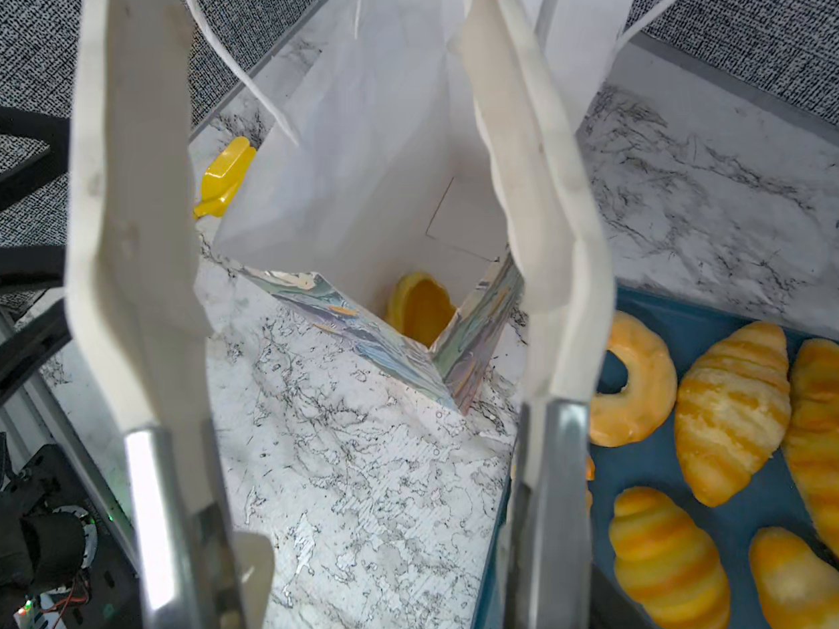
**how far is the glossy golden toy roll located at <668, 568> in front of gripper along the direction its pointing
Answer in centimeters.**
12.6

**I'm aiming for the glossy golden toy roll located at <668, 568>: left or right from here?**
right

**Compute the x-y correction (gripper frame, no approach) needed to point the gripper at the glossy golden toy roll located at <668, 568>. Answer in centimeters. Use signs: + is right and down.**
[19.8, 21.0]

